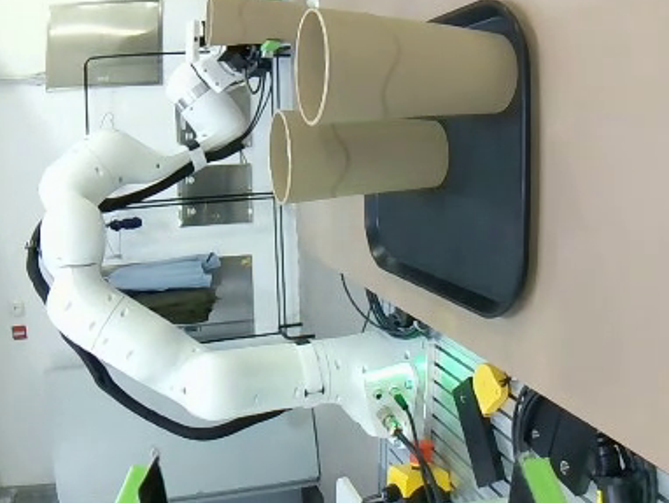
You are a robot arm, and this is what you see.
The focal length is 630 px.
Query: Ranking pixel 627,458 and pixel 179,381 by distance from the camera, which comes out farther?
(A) pixel 179,381
(B) pixel 627,458
Result: A
Query: Estimate depth: pixel 98,439.
(A) 229.7 centimetres
(B) 424.0 centimetres
Result: B
Query: please estimate depth for pixel 433,246
(A) 63.6 centimetres
(B) 40.9 centimetres
Result: A
Query: depth of pixel 379,151
(A) 55.7 centimetres
(B) 31.8 centimetres
(C) 97.6 centimetres
(D) 171.0 centimetres
Result: A
Query: Pixel 617,34 — depth?
(A) 19.5 centimetres
(B) 36.2 centimetres
Result: B
Query: Looking at this photo, what's the depth of pixel 228,179?
(A) 1271.0 centimetres
(B) 2209.2 centimetres
(C) 420.7 centimetres
(D) 731.3 centimetres
Result: C
